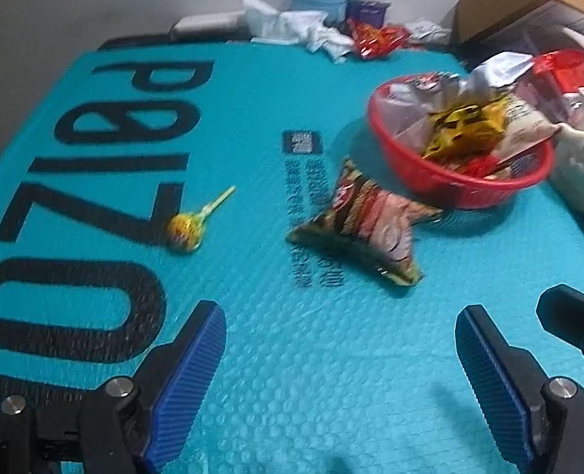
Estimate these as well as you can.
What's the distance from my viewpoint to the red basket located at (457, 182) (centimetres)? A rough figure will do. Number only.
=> 27
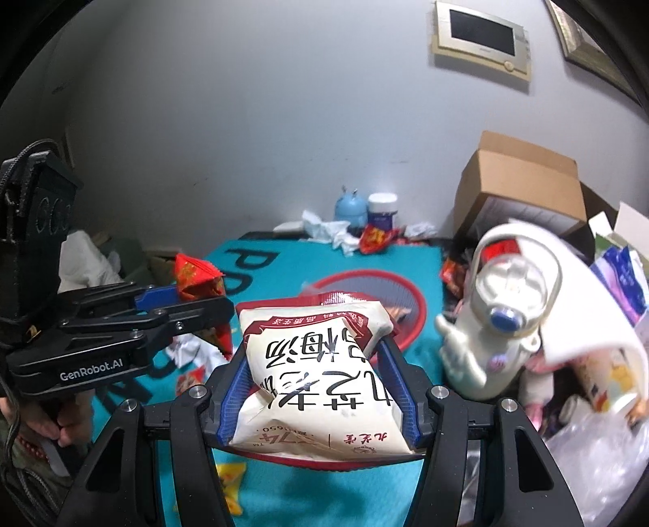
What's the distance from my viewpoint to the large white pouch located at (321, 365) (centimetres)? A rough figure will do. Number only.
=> 8
